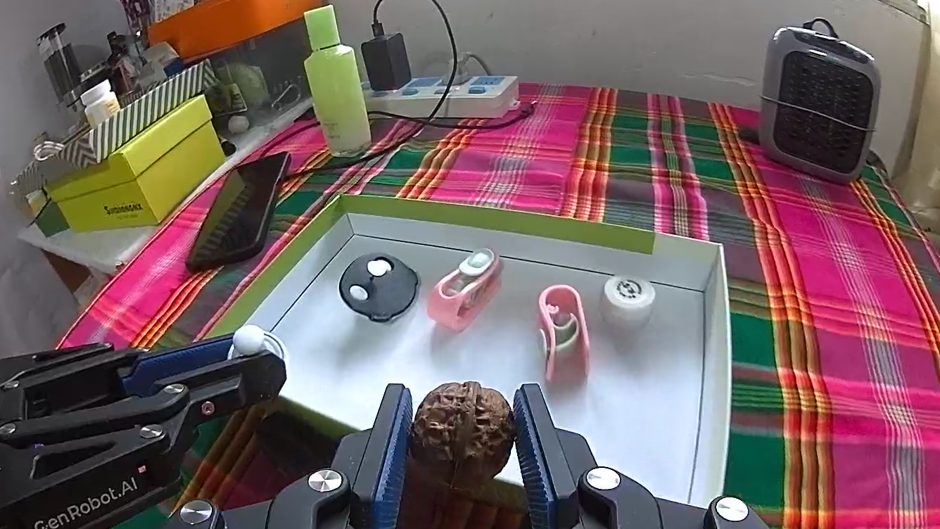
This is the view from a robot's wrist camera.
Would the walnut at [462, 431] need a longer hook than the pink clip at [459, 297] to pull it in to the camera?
No
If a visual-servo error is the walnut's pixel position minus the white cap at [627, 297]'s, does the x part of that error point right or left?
Left
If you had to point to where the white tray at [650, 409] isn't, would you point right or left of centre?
Left
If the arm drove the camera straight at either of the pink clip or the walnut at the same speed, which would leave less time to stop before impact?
The walnut
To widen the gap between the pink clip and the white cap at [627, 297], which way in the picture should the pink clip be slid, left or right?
Left
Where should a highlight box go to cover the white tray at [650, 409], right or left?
Right
